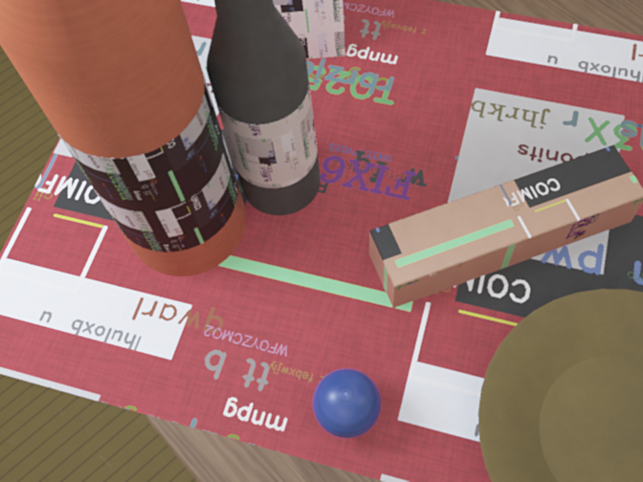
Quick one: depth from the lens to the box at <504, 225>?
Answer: 50.3 centimetres
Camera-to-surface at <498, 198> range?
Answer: 51.2 centimetres
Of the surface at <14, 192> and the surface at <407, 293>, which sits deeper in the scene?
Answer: The surface at <14, 192>
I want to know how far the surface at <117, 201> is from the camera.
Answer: 45.3 centimetres
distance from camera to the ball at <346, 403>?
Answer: 45.2 centimetres
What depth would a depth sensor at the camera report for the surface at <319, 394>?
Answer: 46.3 centimetres
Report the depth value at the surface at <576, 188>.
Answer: 51.2 centimetres
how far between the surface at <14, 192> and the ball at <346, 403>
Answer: 107.2 centimetres
